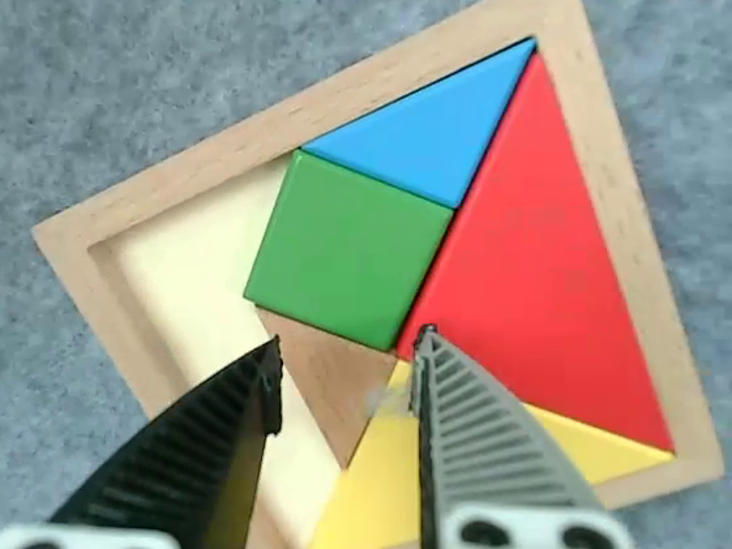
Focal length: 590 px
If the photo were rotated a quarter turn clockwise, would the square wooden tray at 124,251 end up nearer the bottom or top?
top

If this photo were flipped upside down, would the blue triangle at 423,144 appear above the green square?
no

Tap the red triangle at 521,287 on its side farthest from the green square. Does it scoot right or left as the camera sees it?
left

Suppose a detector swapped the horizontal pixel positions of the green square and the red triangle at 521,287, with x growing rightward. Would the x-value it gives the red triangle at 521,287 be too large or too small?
too small

